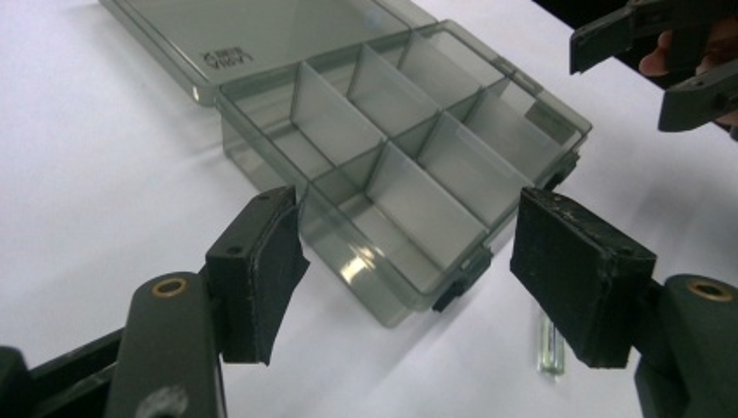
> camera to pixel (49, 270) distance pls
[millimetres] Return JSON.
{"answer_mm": 144}
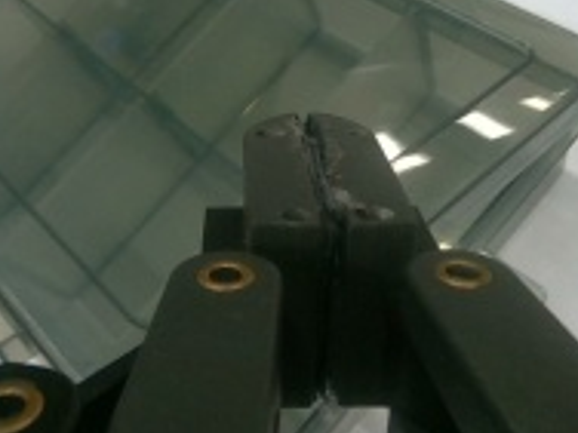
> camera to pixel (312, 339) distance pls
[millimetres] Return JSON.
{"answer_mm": 87}
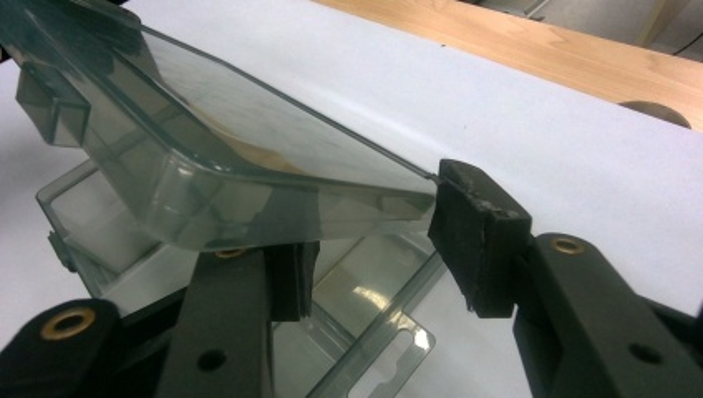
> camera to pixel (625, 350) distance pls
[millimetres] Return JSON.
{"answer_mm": 50}
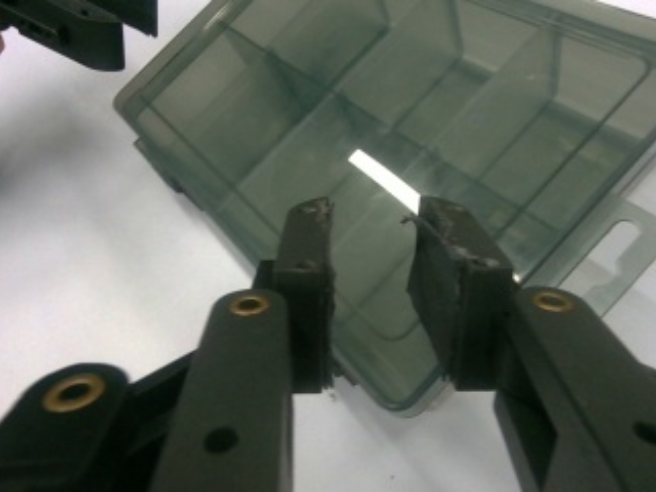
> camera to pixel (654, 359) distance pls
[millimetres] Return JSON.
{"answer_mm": 131}
